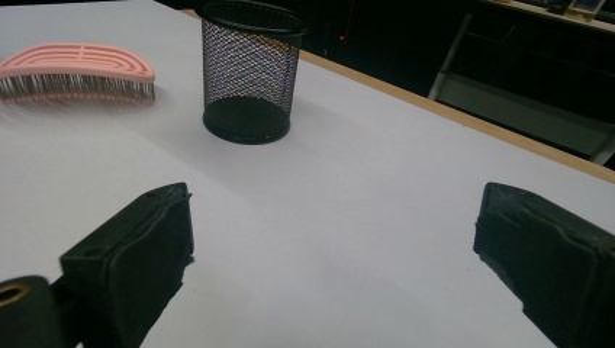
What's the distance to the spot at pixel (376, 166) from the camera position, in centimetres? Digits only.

28.7

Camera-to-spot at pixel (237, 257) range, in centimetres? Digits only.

18.7

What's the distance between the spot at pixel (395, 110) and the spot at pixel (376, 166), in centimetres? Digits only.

13.3

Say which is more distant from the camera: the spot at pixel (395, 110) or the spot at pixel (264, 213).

spot at pixel (395, 110)

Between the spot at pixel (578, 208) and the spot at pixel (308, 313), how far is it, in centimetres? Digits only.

28.2

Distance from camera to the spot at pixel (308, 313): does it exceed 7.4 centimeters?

yes

